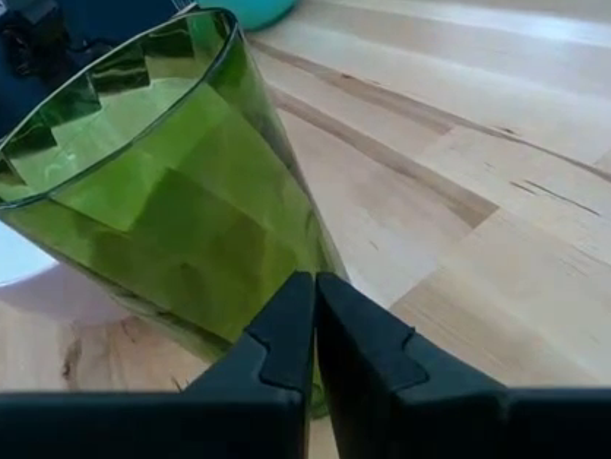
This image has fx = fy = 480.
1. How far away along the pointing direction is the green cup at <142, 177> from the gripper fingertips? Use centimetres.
1cm
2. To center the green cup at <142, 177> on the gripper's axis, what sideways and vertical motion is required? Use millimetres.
Left: 41mm; up: 25mm
